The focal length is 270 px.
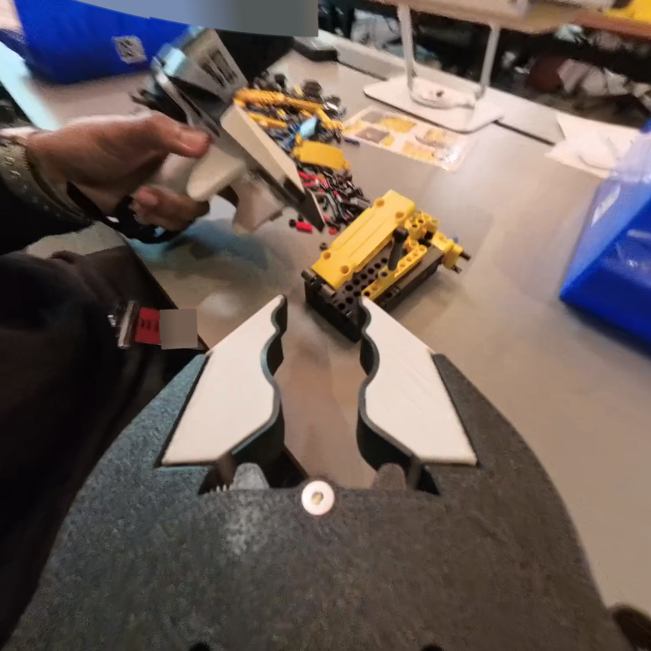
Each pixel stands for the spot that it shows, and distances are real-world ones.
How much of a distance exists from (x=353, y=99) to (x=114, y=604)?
647mm

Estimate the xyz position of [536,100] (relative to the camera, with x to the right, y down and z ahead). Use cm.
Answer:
(212.9, -227.7, 276.0)

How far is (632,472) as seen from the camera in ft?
0.542

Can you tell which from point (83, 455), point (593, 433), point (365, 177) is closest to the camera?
point (593, 433)

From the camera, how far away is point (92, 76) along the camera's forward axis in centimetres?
46.5

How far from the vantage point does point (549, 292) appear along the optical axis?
0.248m

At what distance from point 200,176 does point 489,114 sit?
0.554 meters

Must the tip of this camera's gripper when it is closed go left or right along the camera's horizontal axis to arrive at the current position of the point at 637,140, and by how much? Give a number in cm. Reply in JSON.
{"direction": "right", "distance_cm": 35.5}

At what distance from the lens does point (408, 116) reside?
0.468m

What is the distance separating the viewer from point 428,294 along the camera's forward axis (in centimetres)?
23.8

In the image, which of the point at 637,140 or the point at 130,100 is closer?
the point at 637,140

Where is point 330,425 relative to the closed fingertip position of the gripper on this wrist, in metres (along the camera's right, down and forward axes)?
(0.003, 0.077, 0.018)

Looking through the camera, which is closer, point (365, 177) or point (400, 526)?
point (400, 526)

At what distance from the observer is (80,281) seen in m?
0.267

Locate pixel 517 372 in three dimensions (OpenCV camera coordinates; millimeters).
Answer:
(140, 35, 200)

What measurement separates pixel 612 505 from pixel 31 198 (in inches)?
16.56

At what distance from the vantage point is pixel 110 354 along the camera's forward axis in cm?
27.4

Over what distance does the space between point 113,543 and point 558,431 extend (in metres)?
0.230

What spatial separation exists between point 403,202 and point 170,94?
6.95 inches

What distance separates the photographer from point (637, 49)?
109.0cm

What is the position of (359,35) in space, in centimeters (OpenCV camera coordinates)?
(39.8, -338.0, 318.7)

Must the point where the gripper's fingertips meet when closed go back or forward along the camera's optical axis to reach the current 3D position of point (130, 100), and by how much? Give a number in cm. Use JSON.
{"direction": "forward", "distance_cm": 27.6}

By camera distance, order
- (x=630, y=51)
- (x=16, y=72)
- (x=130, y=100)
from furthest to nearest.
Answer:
1. (x=630, y=51)
2. (x=16, y=72)
3. (x=130, y=100)

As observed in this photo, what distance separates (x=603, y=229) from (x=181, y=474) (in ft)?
1.105

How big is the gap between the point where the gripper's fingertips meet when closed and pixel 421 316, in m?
0.107

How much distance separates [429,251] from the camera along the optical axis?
0.220 metres
